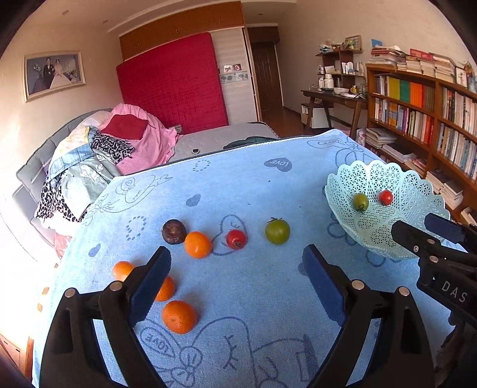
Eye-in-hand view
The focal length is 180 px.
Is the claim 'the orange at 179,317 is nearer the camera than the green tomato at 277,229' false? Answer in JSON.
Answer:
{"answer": "no"}
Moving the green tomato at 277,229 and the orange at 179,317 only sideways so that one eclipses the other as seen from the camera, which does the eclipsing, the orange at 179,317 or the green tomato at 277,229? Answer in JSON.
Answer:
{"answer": "the orange"}
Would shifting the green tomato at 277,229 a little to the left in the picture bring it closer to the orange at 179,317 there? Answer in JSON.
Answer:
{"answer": "yes"}
